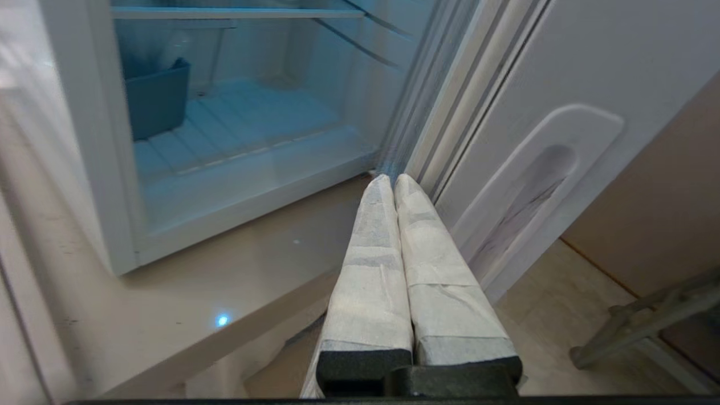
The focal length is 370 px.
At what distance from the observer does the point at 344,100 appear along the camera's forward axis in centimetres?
53.2

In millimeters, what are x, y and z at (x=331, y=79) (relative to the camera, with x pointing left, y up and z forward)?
(40, 176, 533)

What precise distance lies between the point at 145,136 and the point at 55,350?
0.786 feet

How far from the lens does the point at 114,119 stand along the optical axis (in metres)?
0.251

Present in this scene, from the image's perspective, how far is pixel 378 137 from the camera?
52.1 centimetres

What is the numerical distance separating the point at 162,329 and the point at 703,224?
7.084ft

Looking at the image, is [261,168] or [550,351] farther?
[550,351]

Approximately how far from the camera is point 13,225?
13.53 inches

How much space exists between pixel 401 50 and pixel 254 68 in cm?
25.5

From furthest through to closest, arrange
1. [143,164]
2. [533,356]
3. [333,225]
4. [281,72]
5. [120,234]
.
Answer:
[533,356] > [281,72] > [333,225] > [143,164] > [120,234]

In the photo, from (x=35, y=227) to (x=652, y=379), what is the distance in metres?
2.225

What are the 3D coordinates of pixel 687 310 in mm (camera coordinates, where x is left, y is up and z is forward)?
(-1143, -378, 1278)

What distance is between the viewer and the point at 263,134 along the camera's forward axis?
0.501 meters

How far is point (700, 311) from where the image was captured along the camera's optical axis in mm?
1264

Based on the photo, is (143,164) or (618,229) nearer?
(143,164)

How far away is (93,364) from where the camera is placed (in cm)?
29.9

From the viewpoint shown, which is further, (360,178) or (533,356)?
(533,356)

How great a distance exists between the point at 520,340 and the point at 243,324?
1528mm

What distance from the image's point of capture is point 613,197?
6.047 ft

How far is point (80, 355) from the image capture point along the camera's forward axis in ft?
0.989

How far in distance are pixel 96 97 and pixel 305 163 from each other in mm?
268

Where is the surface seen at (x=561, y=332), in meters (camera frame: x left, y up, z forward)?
(-0.932, -0.601, 1.690)

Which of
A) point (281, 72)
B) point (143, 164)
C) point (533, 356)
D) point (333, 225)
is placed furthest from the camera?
point (533, 356)
